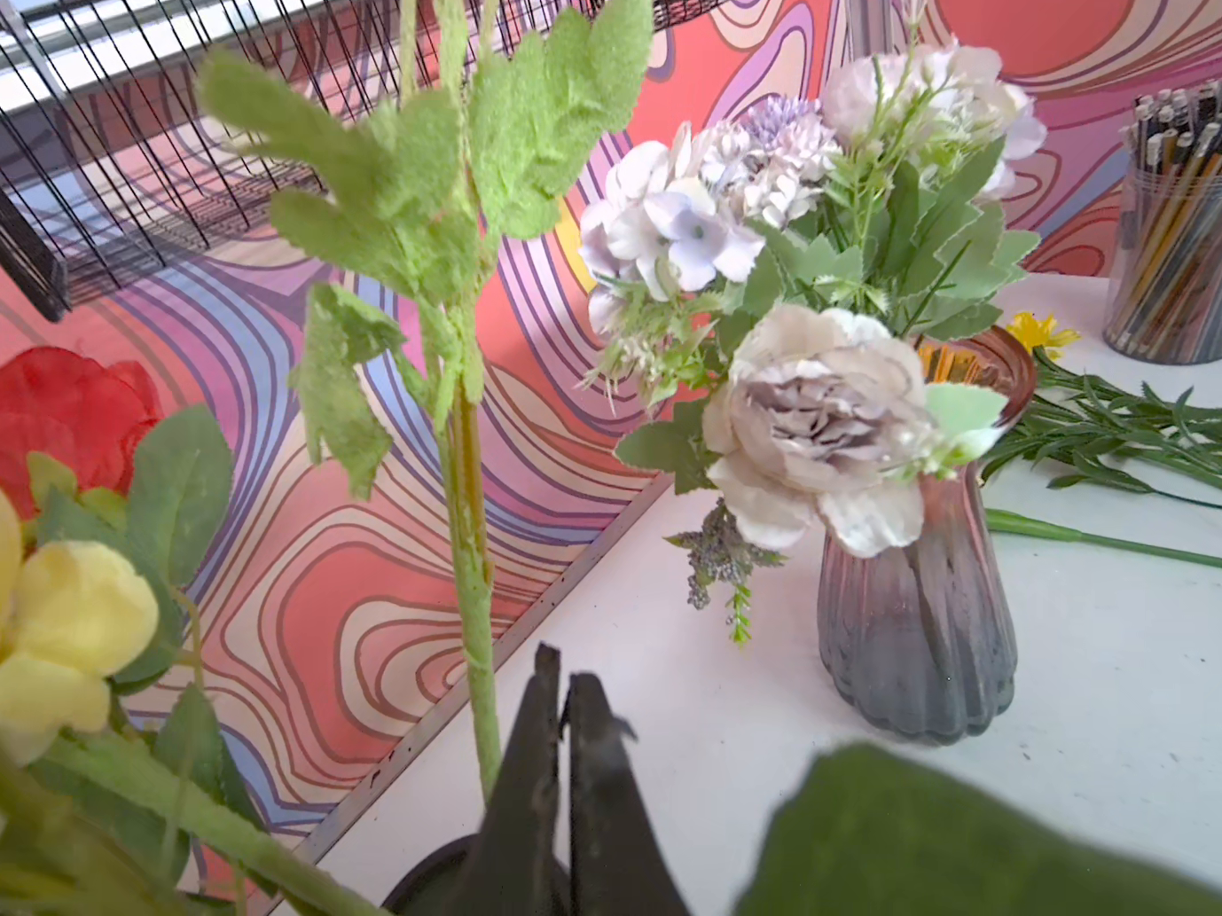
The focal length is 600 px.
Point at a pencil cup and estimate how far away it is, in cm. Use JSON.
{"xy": [1196, 226], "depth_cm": 43.4}
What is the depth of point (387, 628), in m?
0.450
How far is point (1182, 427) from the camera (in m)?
0.402
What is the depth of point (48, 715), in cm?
11.1
